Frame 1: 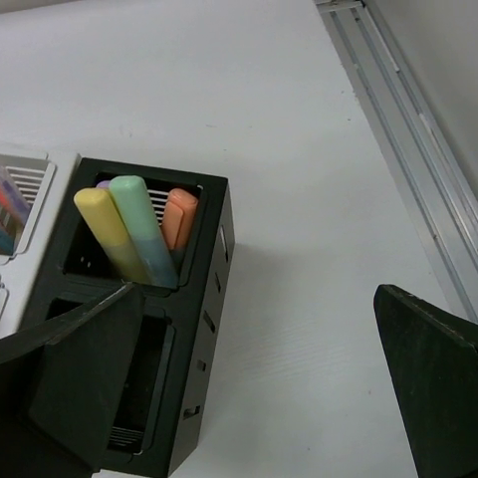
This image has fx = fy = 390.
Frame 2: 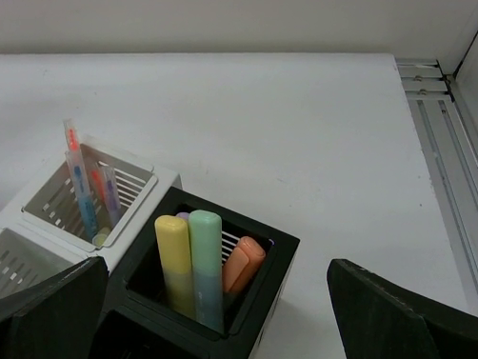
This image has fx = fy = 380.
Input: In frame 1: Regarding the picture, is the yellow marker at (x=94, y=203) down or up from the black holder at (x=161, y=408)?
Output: up
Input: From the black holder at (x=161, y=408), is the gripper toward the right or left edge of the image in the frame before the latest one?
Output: right
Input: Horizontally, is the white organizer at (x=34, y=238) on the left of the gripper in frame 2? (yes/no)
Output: Yes
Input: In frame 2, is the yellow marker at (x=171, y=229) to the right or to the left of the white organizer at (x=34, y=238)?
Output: right
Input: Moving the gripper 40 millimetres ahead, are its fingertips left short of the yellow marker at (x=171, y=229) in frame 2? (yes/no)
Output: Yes
